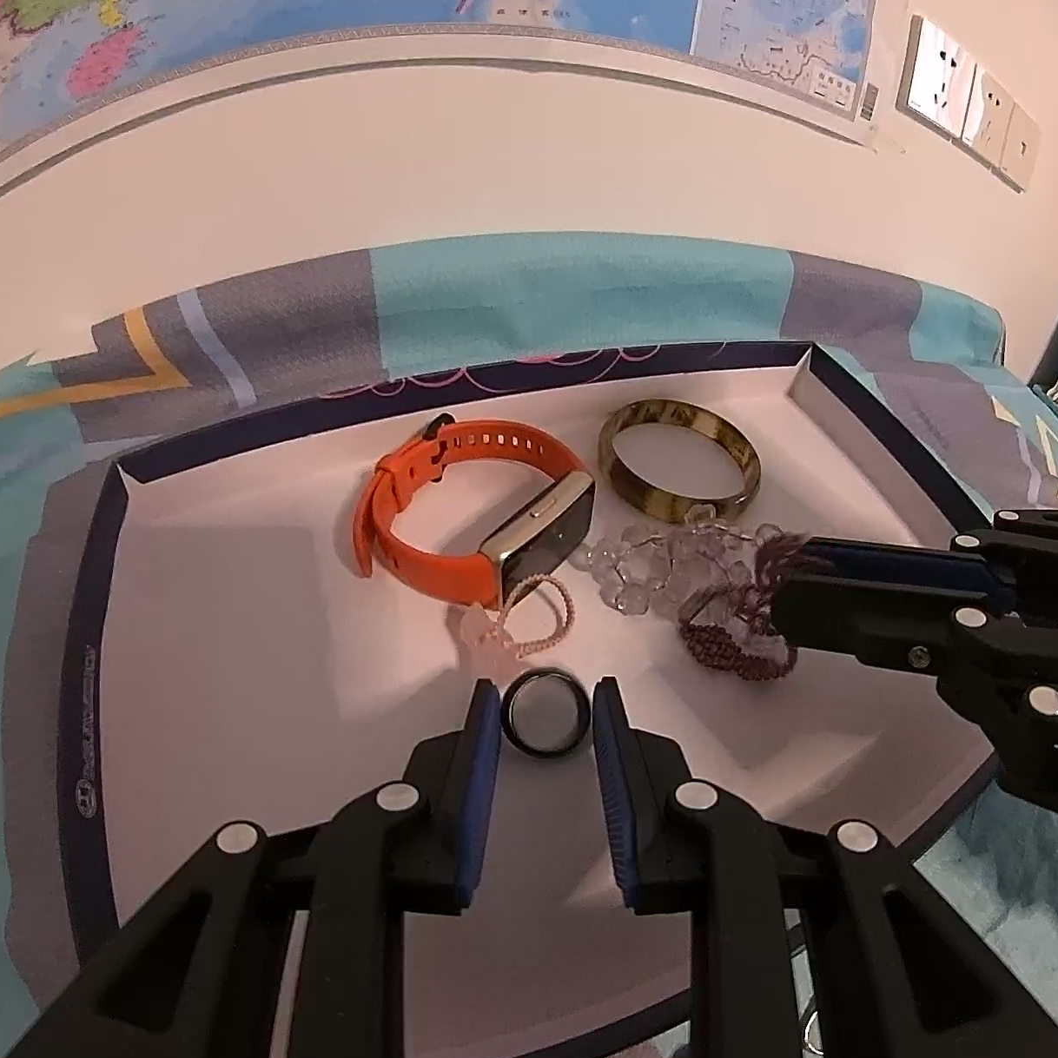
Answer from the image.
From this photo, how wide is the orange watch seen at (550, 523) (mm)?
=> 64 millimetres
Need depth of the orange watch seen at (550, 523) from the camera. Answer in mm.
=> 139 millimetres
